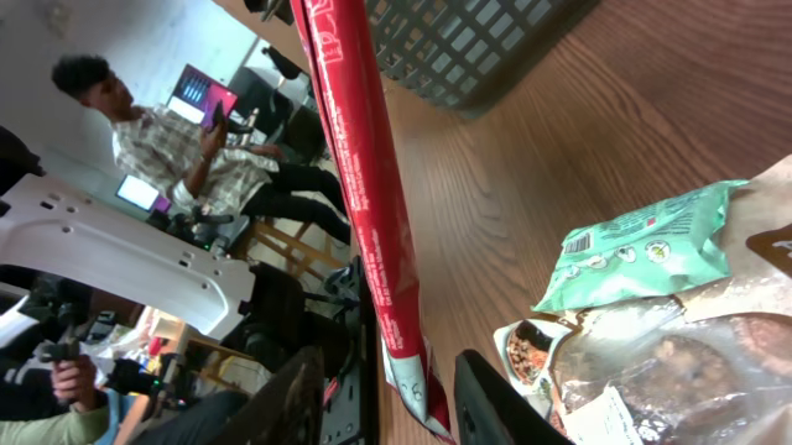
Measure the sideways offset of the thin green packet at (x=647, y=254) from the jaws. Use a full sentence.
Answer: The lateral offset of the thin green packet at (x=647, y=254) from the gripper fingertips is 137 mm to the right.
From the fingertips, how far forward (along the gripper axis) is the thin green packet at (x=647, y=254)? Use a full sentence.
Answer: Ignoring sideways offset, the thin green packet at (x=647, y=254) is ahead of the fingertips along the gripper's axis by 118 mm.
